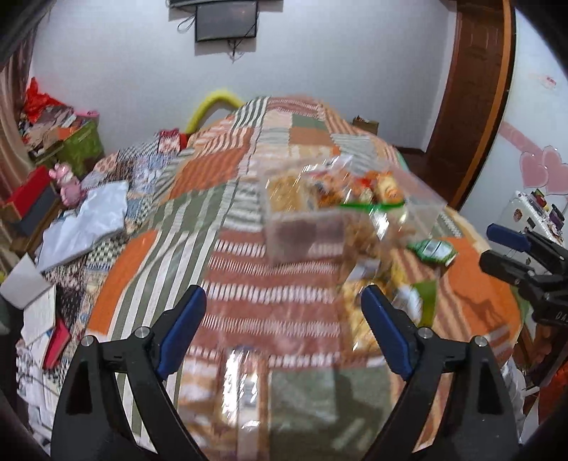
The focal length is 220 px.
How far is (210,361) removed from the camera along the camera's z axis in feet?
0.551

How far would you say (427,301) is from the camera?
0.587 feet

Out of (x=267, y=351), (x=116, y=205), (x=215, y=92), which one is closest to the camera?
(x=267, y=351)

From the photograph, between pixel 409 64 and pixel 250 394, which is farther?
pixel 409 64

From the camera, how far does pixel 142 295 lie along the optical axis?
0.694ft

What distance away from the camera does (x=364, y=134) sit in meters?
0.589

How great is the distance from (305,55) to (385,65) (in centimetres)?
71.6

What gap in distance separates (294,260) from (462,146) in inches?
86.96

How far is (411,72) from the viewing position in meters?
1.357

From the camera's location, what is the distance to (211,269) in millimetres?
249

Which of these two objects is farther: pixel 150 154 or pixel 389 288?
pixel 150 154

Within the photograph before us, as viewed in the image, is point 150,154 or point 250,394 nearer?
point 250,394

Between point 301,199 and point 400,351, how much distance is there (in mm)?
187

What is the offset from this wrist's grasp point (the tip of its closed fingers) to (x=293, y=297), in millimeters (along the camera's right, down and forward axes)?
(10, 39, 95)

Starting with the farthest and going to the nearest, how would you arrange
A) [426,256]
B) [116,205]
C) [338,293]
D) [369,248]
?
[116,205] > [426,256] > [338,293] > [369,248]

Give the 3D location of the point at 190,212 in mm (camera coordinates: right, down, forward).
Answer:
(-151, -27, 327)

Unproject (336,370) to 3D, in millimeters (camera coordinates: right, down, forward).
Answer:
(47, 128, 164)

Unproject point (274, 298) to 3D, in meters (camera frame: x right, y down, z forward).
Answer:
(-0.011, 0.074, 0.226)

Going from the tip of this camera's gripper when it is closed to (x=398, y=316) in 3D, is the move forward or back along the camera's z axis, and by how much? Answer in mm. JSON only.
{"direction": "back", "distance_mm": 56}

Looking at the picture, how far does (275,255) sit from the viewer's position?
0.249 metres

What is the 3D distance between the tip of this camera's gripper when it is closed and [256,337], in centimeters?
9.7

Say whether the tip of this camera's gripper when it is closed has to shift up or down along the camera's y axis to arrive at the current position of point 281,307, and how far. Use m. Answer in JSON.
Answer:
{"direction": "down", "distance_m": 0.047}

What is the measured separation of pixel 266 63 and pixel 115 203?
1.300 metres

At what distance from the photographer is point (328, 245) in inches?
10.07

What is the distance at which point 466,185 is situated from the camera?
1.038m

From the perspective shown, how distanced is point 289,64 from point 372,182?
1.437 m

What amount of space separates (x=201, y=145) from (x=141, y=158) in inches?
16.67
